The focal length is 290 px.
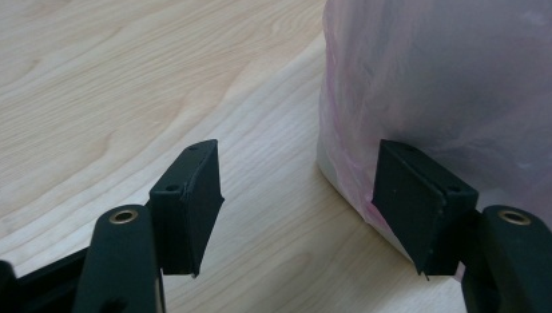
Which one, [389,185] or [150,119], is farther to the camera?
[150,119]

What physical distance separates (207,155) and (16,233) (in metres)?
0.126

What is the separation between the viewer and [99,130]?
0.590ft

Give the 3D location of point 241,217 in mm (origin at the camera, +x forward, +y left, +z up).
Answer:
(156, 19, -33)

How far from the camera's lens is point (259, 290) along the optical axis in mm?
137

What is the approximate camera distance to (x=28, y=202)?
0.154 meters

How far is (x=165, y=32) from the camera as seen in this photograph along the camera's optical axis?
231 millimetres

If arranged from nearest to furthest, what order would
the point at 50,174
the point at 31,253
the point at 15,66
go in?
the point at 31,253 < the point at 50,174 < the point at 15,66

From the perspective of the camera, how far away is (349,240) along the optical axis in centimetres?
15.2

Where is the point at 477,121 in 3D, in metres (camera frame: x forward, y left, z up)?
(0.091, -0.063, 0.011)

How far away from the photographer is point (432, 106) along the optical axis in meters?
0.092

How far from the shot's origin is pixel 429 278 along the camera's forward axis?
0.142m

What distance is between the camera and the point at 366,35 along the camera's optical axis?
98 millimetres

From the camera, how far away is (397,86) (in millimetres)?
86

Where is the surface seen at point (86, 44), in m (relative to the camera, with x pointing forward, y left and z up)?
(0.220, 0.146, 0.086)

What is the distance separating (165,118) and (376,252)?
0.489ft

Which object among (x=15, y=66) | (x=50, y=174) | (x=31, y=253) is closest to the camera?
(x=31, y=253)

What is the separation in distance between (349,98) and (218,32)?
0.517ft

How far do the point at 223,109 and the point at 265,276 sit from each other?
0.108 meters

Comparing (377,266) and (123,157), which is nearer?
(377,266)

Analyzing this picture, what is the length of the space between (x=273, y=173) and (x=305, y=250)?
1.86 inches

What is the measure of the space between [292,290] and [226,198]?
0.058 metres

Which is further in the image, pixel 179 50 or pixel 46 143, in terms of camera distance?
pixel 179 50
